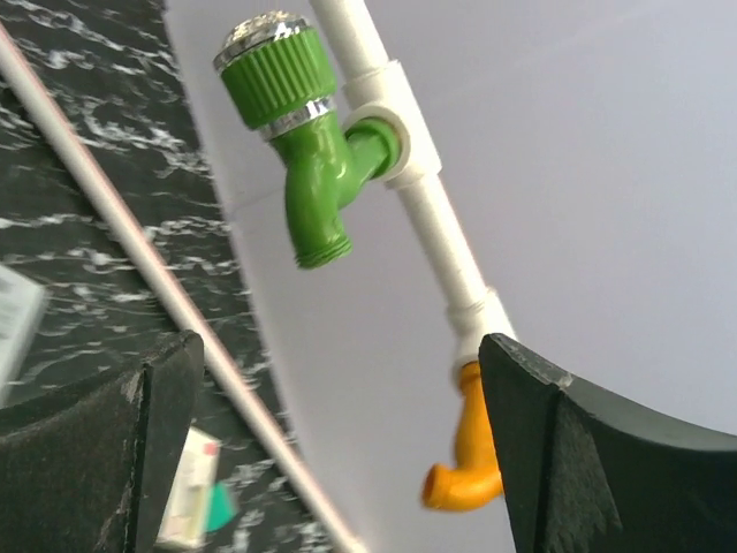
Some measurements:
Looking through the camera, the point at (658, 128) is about 60cm away.
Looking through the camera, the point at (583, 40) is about 62cm away.
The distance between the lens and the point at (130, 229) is 56cm.
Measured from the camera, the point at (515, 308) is 67cm away.
